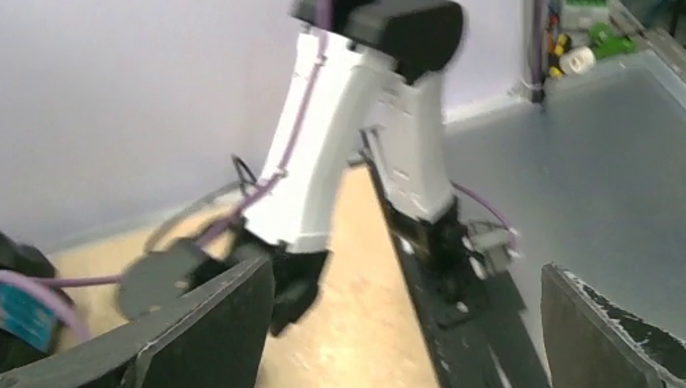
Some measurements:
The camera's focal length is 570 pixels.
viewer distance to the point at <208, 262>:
46 cm.
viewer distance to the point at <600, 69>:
95 cm.
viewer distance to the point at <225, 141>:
95 cm.
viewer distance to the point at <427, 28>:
46 cm.
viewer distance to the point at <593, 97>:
91 cm.
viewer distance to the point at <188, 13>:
78 cm.
